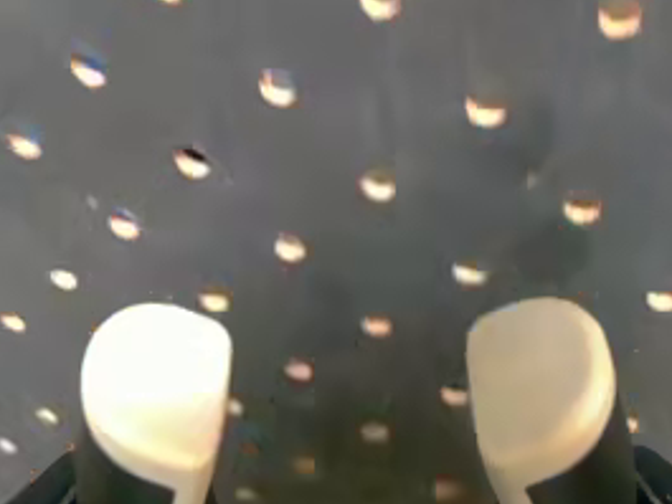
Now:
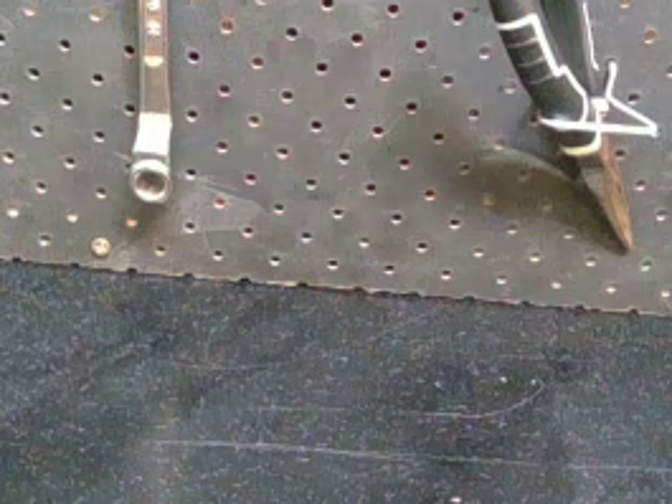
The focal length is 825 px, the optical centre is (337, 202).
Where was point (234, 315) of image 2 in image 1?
out of view
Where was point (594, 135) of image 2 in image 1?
out of view
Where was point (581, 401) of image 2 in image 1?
out of view
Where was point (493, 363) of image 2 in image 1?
out of view
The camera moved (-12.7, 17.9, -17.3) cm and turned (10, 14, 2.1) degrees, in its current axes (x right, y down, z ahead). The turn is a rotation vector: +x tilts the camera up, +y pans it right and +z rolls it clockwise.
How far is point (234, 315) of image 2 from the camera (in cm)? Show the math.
Match in image 1: out of view, so can't triangulate
Depth by eye ≈ 35.6 cm
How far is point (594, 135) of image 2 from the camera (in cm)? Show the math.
Match in image 1: out of view, so can't triangulate
Depth by eye ≈ 31.2 cm
